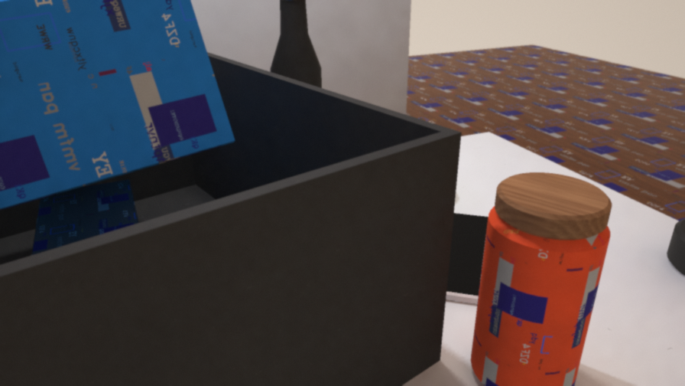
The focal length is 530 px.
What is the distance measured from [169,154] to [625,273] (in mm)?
406

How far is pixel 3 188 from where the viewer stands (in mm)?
251

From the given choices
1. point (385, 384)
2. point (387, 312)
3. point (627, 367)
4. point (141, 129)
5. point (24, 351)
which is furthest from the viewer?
point (627, 367)

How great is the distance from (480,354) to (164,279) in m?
0.220

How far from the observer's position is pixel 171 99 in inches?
11.33

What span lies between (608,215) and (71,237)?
36.4 cm

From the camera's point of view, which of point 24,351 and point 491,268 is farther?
point 491,268

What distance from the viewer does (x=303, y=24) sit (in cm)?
58.5

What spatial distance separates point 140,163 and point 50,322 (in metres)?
0.111

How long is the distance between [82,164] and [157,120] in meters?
0.044

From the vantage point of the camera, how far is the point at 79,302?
192 millimetres

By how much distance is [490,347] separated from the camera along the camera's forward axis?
330 millimetres

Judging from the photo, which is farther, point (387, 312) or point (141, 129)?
point (387, 312)

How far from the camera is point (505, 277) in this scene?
305mm

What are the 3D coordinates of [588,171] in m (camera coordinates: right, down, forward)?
(1.259, -0.108, 2.689)

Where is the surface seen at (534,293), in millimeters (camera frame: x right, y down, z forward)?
(108, 57, 296)

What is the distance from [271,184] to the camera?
9.36 inches

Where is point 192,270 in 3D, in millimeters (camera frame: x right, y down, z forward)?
(-62, 32, 218)

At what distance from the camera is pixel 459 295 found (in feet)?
1.416

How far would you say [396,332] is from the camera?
328 millimetres

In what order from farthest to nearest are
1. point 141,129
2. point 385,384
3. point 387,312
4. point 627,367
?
point 627,367 > point 385,384 > point 387,312 > point 141,129

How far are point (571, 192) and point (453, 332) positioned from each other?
15.2 cm
